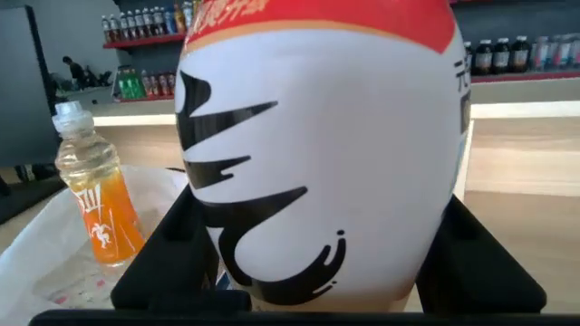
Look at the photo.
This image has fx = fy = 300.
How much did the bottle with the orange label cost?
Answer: Can't tell from the photo.
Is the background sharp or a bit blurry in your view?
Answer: A bit blurry.
What's the distance from my viewpoint to the orange bottle at (91, 196) (cm)? Return JSON.
Answer: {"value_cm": 37.0}
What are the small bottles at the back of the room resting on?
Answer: Shelves on the wall.
